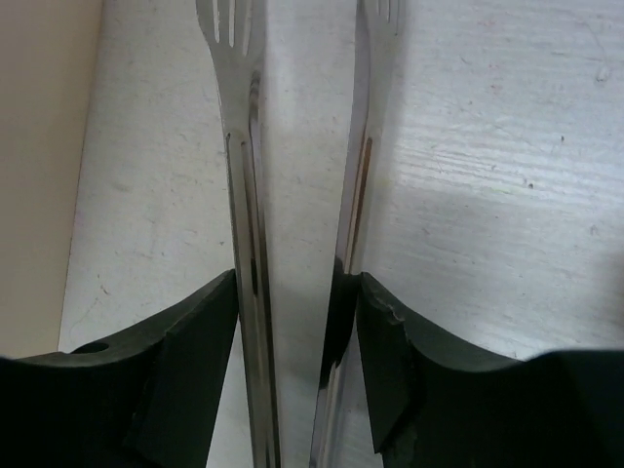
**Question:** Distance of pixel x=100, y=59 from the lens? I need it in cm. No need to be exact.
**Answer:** Its depth is about 18 centimetres.

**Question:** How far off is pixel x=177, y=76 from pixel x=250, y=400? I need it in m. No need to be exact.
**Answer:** ~0.15 metres

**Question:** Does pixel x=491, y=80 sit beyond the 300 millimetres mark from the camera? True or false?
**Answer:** False.

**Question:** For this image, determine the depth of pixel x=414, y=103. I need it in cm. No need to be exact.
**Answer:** Around 14 centimetres.

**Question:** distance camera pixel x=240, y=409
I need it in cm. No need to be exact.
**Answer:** It's 17 centimetres away.

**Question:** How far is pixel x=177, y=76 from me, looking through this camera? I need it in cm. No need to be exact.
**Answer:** Estimated at 17 centimetres.

